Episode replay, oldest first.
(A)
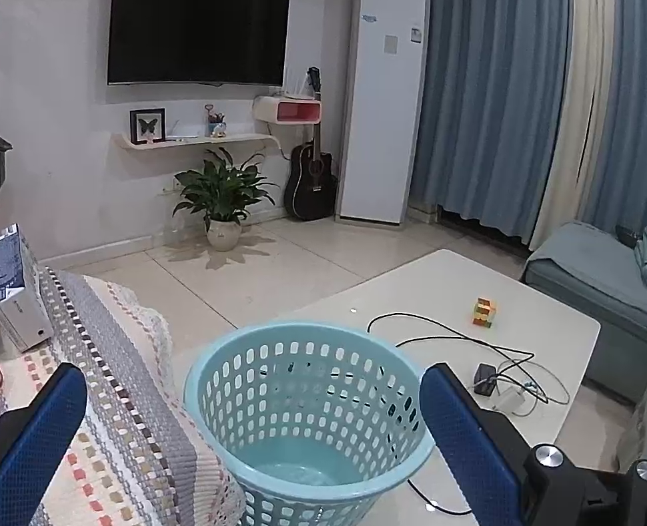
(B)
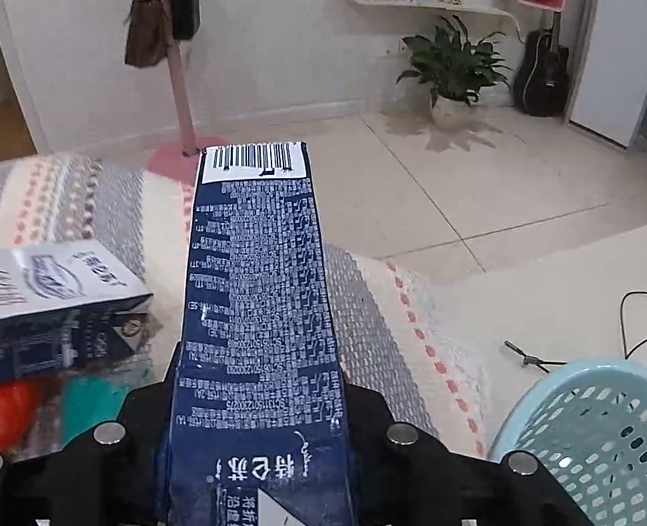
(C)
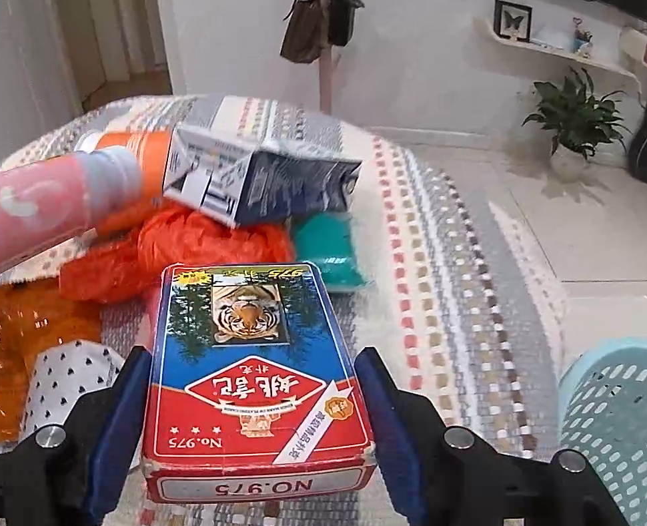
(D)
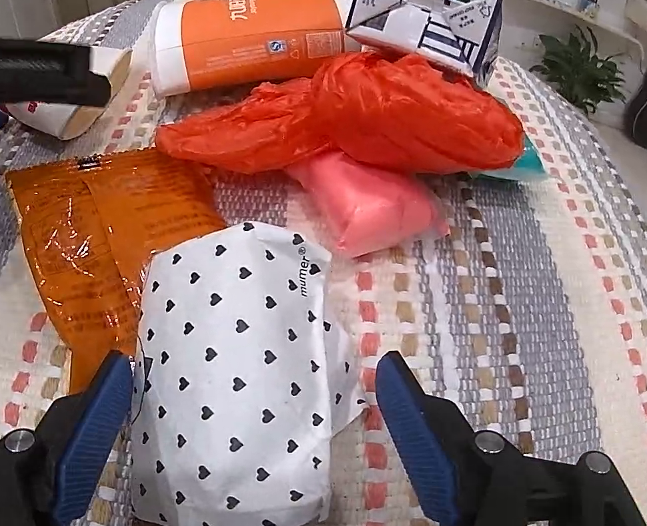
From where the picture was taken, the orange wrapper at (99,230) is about twelve centimetres away.
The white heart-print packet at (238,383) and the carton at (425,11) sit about fourteen centimetres from each other.
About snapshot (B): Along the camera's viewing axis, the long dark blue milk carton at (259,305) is nine centimetres out.
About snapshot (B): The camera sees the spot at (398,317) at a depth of twenty-two centimetres.
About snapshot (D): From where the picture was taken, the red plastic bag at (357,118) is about thirteen centimetres away.
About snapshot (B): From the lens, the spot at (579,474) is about thirty-five centimetres away.
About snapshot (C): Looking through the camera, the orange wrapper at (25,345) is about nineteen centimetres away.
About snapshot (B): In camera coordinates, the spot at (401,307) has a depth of twenty-three centimetres.
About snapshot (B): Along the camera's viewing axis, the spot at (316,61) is one hundred sixty-four centimetres out.
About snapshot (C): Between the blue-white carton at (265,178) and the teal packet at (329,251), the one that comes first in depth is the blue-white carton.
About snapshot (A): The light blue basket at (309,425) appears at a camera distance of fifty-six centimetres.
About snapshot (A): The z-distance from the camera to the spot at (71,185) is one hundred sixty-four centimetres.
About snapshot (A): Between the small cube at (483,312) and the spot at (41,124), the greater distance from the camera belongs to the spot at (41,124).
